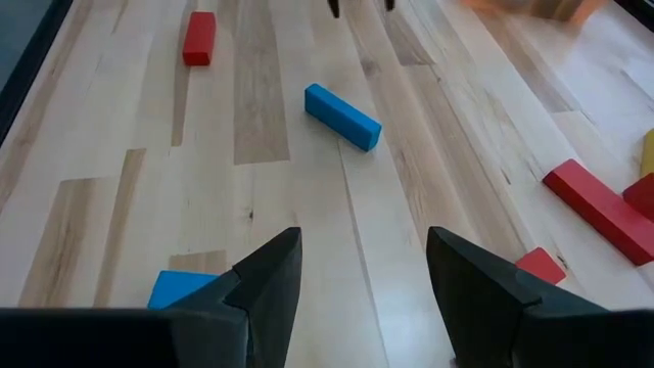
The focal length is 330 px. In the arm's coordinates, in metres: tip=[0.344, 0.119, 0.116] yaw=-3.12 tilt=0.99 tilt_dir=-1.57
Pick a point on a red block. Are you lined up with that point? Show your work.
Red block: at (616, 220)
Where the gripper would land, going straight down: (344, 331)
Offset right in the image ≈ 0.209 m
Offset up in the image ≈ 0.078 m
Image right, in the arm's axes = (cos(yaw), sin(yaw)) = (cos(-3.12), sin(-3.12)) = (-1.000, -0.022)
Image up, in the arm's axes = (-sin(yaw), cos(yaw)) = (0.022, -1.000)
Move = offset right · image right + offset up · image up = 0.209 · (-1.000, -0.022) + 0.078 · (0.022, -1.000) = (-0.207, -0.083) m
Goal = tip + move = (0.344, 0.119) + (-0.207, -0.083) = (0.137, 0.036) m
Distance to move = √((-0.207)² + (-0.083)²) = 0.223 m
Lined up (within 0.02 m)? 0.223 ≥ 0.02, so no
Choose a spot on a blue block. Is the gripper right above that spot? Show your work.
Blue block: at (325, 106)
Where the gripper would land, going straight down: (344, 331)
Offset right in the image ≈ -0.013 m
Offset up in the image ≈ 0.176 m
Image right, in the arm's axes = (cos(yaw), sin(yaw)) = (cos(-3.12), sin(-3.12)) = (-1.000, -0.022)
Image up, in the arm's axes = (-sin(yaw), cos(yaw)) = (0.022, -1.000)
Move = offset right · image right + offset up · image up = -0.013 · (-1.000, -0.022) + 0.176 · (0.022, -1.000) = (0.017, -0.176) m
Goal = tip + move = (0.344, 0.119) + (0.017, -0.176) = (0.361, -0.057) m
Distance to move = √(0.017² + (-0.176)²) = 0.177 m
Lined up (within 0.02 m)? 0.177 ≥ 0.02, so no
